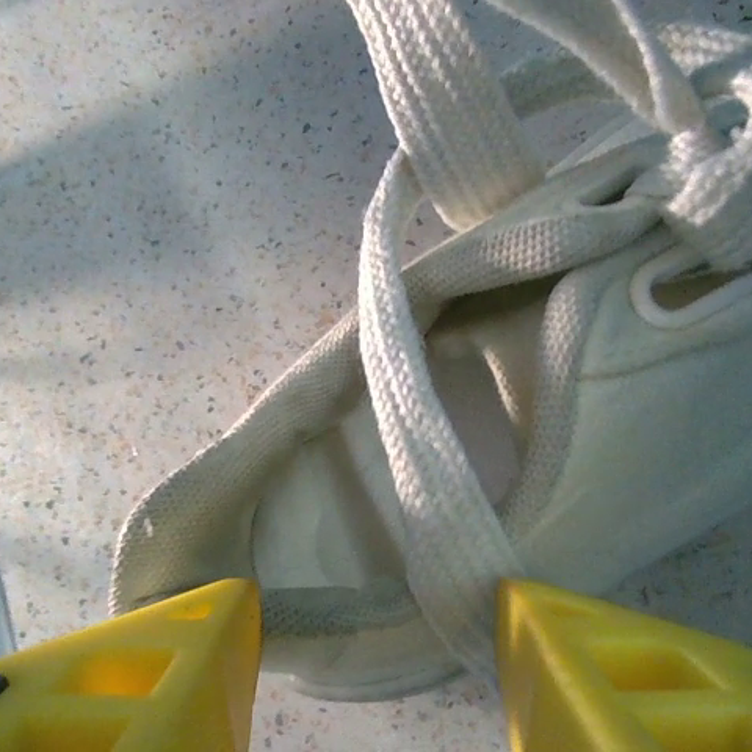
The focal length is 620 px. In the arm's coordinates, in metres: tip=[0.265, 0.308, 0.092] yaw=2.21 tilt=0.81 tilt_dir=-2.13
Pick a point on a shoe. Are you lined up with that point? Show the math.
Shoe: pixel (624, 356)
Where the gripper would land if it went straight down: (393, 606)
Error right in the image ≈ 0.039 m
Error up in the image ≈ 0.038 m
Image right, in the arm's axes = (cos(yaw), sin(yaw)) = (cos(2.21), sin(2.21)) = (-0.597, 0.803)
Image up, in the arm's axes = (-sin(yaw), cos(yaw)) = (-0.803, -0.597)
Move = error right × image right + error up × image up = 0.039 × (-0.597, 0.803) + 0.038 × (-0.803, -0.597) = (-0.054, 0.009) m
New position = tip + move = (0.265, 0.308) + (-0.054, 0.009) = (0.211, 0.317) m
Distance to move = √((-0.054)² + 0.009²) = 0.055 m
Lined up (within 0.02 m)? 0.055 ≥ 0.02, so no
